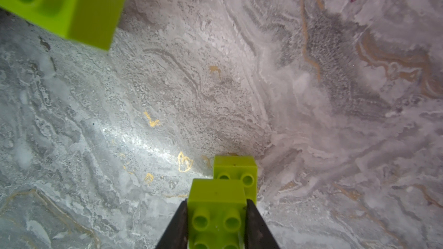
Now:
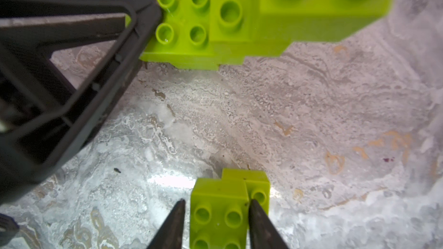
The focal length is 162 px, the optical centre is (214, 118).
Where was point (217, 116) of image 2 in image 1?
[95, 86]
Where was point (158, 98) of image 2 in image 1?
[43, 47]
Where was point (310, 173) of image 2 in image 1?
[163, 164]
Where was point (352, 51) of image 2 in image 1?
[224, 75]
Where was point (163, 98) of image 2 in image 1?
[47, 49]
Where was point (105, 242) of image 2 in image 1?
out of view
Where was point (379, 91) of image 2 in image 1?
[235, 118]
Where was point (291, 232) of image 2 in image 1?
[136, 206]
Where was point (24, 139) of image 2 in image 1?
moved
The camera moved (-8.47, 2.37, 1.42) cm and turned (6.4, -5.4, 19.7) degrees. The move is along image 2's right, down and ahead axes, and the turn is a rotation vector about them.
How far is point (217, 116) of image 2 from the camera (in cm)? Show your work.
Match in image 1: (95, 86)
Lens distortion: small
With the camera's turn undone = (95, 86) rotated by (-6.4, 5.4, -19.7) degrees = (116, 142)
Disparity in x = 116 - 217 = -101 px
Pixels from centre = 116 - 214 = -98 px
Depth = (focal length × move right - pixels from centre × move ahead) / disparity = (162 × (-8.47) - (-98) × 1.42) / (-101) = (-1372.14 - (-139.16)) / (-101) = -1232.98 / (-101) = 12.2 cm
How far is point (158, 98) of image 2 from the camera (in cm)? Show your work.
Match in image 1: (43, 47)
Lens distortion: small, but non-square pixels can throw off triangulation
Estimated depth ≈ 12.6 cm
